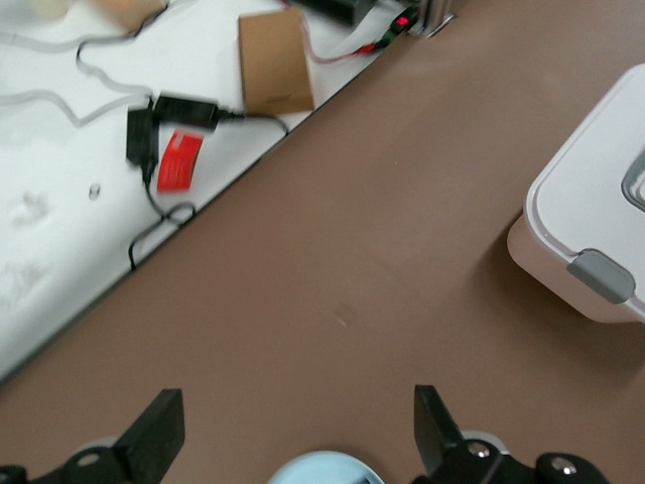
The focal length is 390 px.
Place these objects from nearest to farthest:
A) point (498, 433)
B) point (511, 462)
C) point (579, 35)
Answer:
point (511, 462) < point (498, 433) < point (579, 35)

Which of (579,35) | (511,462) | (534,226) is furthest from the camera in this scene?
(579,35)

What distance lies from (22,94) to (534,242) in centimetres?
89.0

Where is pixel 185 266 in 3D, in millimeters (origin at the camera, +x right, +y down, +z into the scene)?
(-220, 32, 612)

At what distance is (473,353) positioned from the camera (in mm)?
551

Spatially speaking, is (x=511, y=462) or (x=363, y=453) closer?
(x=511, y=462)

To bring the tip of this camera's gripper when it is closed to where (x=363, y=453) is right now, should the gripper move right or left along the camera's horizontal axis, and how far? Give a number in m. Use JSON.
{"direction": "right", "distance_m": 0.060}

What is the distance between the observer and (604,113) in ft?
1.572

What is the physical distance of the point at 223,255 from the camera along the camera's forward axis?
61.5 cm

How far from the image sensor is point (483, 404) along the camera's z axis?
52.9cm

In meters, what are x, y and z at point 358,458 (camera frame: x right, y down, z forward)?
(0.043, 0.282, 0.517)

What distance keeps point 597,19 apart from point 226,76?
27.14 inches

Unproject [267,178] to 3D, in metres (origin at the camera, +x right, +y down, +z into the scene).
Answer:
(-0.097, -0.112, 0.653)

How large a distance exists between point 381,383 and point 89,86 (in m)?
0.724

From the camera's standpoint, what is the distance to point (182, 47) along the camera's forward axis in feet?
2.394

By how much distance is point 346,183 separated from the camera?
64.4cm

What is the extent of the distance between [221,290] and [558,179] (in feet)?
1.576

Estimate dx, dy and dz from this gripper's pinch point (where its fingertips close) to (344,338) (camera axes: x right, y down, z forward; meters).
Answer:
(0.037, 0.071, 0.402)

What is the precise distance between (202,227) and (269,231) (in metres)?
0.111

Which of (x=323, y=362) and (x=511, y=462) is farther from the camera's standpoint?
(x=323, y=362)

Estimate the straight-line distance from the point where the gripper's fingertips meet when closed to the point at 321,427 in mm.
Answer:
411

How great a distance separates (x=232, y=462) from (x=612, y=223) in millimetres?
558

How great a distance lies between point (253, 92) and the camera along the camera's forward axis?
658mm

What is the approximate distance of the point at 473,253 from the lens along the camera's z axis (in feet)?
1.953

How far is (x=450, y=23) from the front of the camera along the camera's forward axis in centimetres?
73.1

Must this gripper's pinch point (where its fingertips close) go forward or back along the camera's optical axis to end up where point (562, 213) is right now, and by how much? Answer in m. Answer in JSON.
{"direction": "forward", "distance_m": 0.282}

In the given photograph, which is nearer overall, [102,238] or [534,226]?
[534,226]
